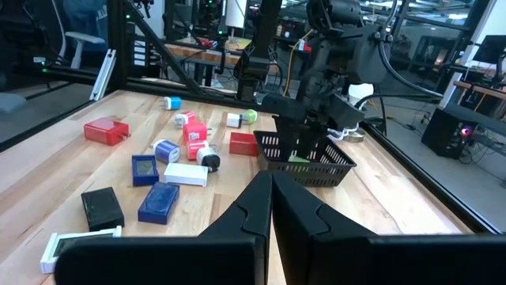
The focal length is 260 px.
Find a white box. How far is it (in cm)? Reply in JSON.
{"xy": [182, 173], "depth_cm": 38.1}
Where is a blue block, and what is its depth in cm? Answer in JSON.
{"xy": [153, 213], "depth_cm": 30.0}
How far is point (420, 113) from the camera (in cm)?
432.9
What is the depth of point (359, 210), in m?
0.40
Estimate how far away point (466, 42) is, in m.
3.79
